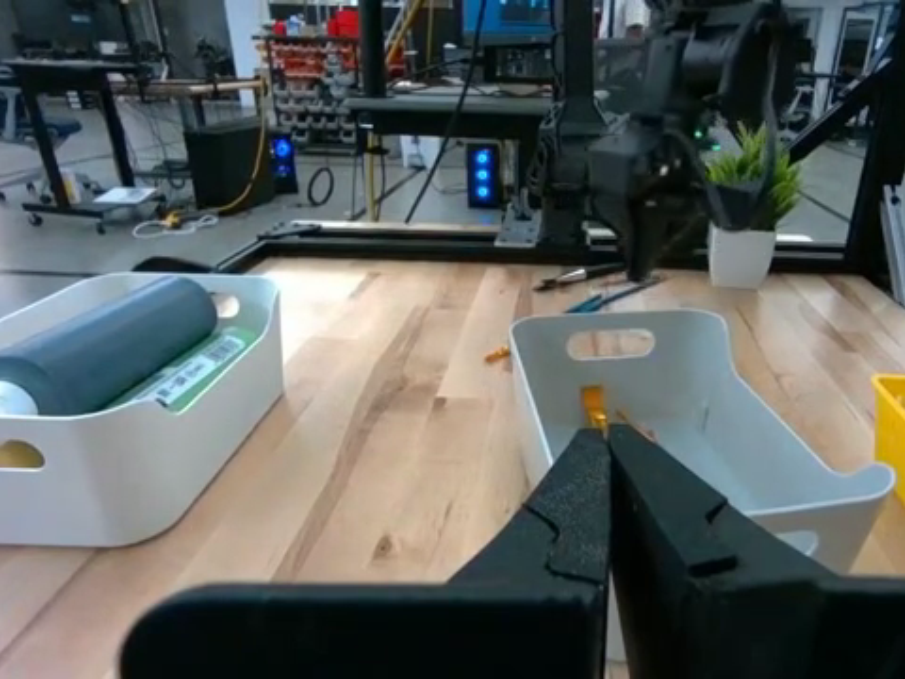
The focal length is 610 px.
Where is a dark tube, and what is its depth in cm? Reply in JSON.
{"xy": [98, 347], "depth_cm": 33.8}
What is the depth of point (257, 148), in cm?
338.6
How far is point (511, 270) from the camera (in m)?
0.709
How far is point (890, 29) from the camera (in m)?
0.631
